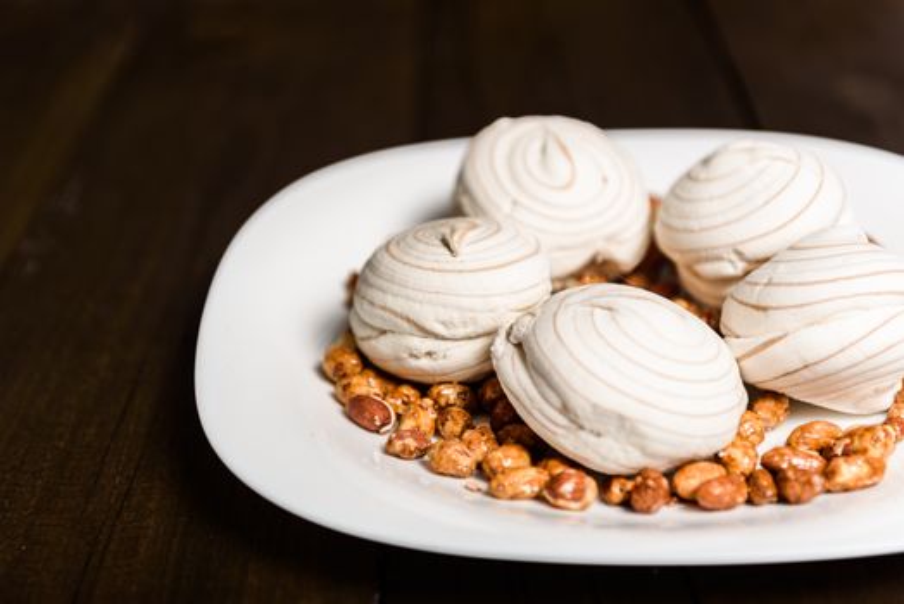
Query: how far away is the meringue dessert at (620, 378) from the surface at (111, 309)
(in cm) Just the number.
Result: 20.9
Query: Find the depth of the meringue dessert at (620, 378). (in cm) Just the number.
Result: 45.2
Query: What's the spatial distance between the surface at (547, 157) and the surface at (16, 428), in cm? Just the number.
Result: 17.0
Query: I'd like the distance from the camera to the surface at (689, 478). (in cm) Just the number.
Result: 45.2
